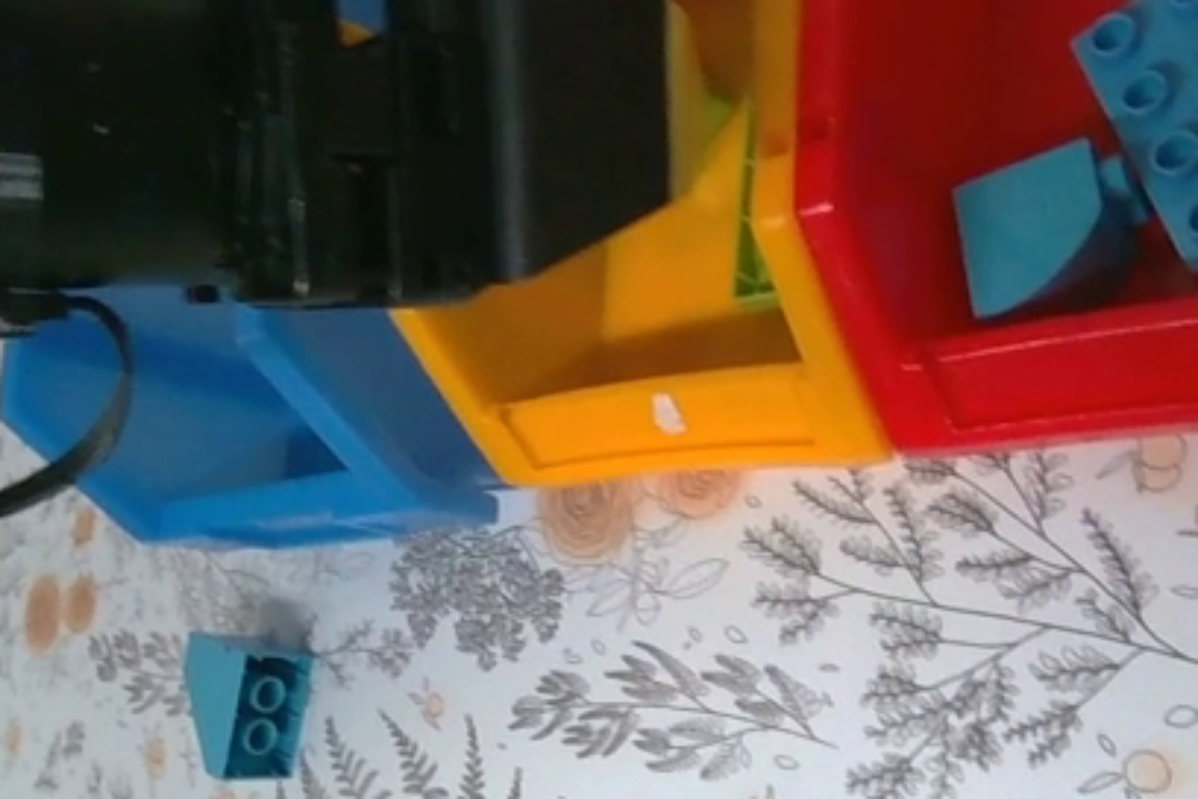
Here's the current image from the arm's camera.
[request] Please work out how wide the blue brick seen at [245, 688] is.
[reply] around 4.1 centimeters
